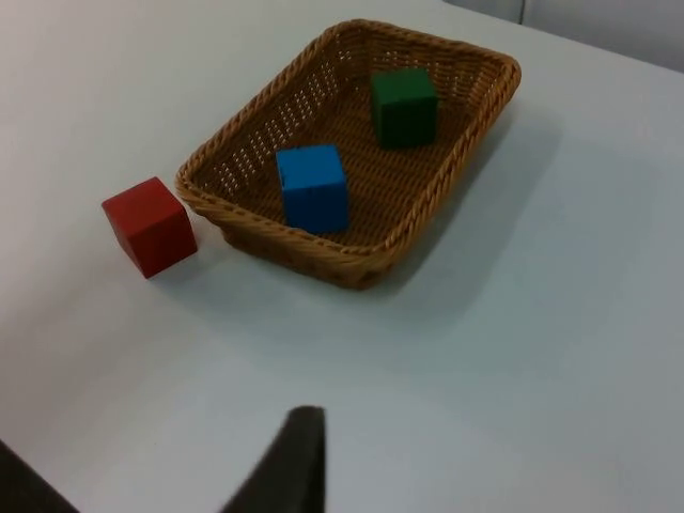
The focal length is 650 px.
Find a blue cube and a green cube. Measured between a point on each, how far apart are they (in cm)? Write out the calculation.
Blue cube: pixel (310, 170), depth ≈ 50.0 cm
Green cube: pixel (402, 93), depth ≈ 56.2 cm
Offset in the image plane ≈ 10.8 cm
Depth offset = 56.2 − 50.0 = 6.2 cm
Total distance = √(offset in the image plane² + depth offset²) = √(10.8² + 6.2²) = 12.5 cm
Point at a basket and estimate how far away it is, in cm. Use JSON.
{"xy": [316, 104], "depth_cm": 62.5}
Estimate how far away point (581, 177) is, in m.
0.57
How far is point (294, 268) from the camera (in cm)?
51.0
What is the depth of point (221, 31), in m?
0.77
